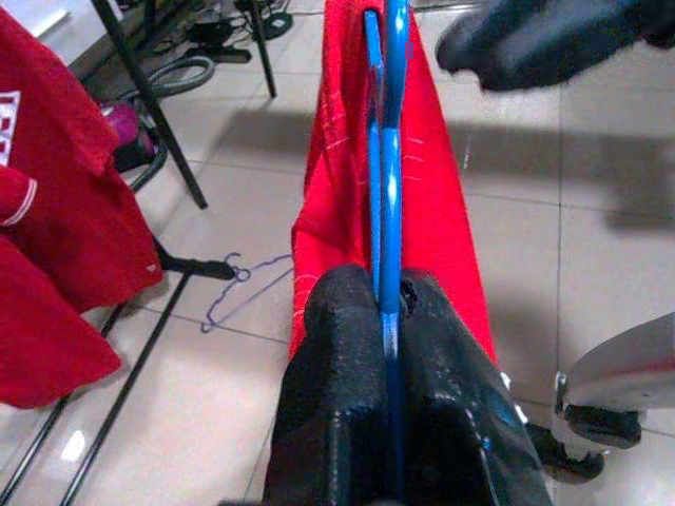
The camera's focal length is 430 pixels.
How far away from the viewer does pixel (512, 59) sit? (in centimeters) 14.7 cm
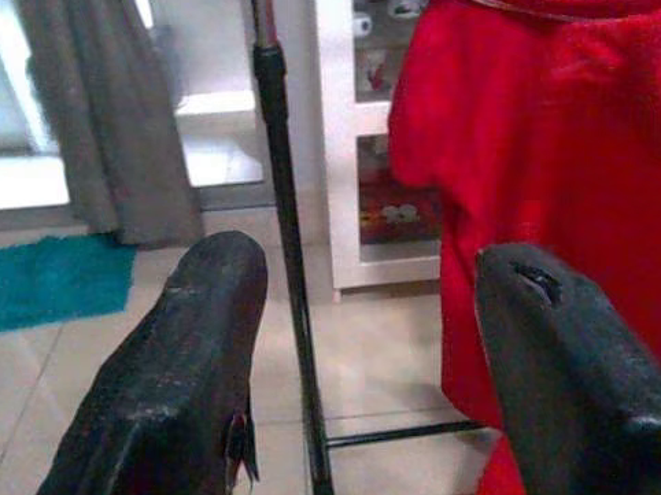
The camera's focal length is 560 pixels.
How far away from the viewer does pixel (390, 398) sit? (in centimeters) 102.4 cm
